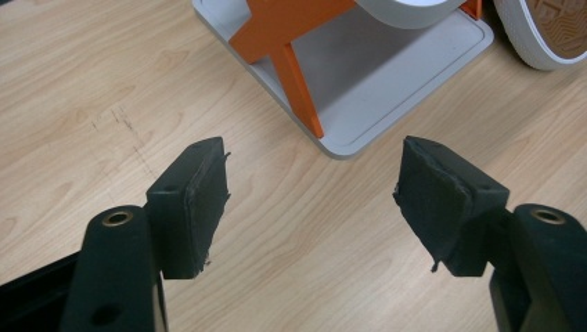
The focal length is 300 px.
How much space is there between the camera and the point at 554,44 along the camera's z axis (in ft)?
0.981

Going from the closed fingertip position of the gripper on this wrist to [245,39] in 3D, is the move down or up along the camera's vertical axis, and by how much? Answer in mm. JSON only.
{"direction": "up", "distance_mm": 112}

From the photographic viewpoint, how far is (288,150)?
28.8 cm

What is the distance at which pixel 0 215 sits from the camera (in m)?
0.258

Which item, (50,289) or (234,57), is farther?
(234,57)

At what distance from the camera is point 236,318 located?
235mm

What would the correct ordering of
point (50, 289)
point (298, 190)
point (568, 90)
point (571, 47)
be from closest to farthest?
point (50, 289) < point (298, 190) < point (571, 47) < point (568, 90)

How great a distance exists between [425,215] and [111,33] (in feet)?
1.239

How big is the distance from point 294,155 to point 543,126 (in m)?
0.258

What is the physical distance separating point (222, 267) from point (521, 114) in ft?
1.089

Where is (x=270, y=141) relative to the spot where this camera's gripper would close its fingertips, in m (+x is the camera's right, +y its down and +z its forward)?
(-0.027, -0.019, 0.183)

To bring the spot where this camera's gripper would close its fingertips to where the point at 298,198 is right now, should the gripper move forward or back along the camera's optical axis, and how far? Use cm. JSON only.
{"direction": "forward", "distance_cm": 16.3}

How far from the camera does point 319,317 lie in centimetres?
23.7

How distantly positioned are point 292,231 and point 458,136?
0.190 metres

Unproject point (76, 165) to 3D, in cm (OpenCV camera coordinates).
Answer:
(-20.0, -0.1, 27.6)

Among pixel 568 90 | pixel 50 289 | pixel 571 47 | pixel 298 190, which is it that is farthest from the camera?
pixel 568 90

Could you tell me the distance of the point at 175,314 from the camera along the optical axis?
0.234 meters

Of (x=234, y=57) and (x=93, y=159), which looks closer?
(x=93, y=159)

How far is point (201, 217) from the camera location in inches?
3.33

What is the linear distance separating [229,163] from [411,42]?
237 millimetres

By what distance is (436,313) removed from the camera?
0.241 metres

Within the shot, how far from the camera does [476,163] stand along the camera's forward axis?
11.34 inches

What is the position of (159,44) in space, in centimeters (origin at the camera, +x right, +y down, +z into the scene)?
(-14.7, -13.3, 32.8)

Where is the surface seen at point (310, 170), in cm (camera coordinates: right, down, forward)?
(1.6, 0.4, 28.1)

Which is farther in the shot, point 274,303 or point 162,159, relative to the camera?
point 162,159

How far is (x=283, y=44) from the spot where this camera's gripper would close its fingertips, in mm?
151

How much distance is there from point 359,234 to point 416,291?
0.064 metres
